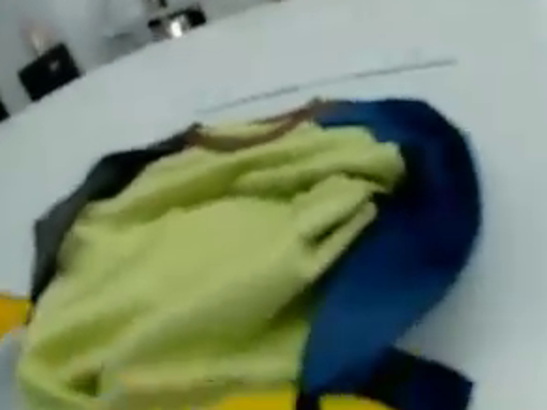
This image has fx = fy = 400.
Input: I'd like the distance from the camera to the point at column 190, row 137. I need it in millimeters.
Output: 357 millimeters
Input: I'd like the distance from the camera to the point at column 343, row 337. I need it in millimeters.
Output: 140 millimeters
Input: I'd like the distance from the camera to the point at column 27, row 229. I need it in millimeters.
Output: 388 millimeters
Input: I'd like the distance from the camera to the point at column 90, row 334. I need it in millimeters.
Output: 188 millimeters
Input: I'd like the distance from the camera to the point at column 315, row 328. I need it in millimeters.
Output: 146 millimeters
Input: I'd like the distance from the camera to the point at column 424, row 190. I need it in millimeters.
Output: 188 millimeters
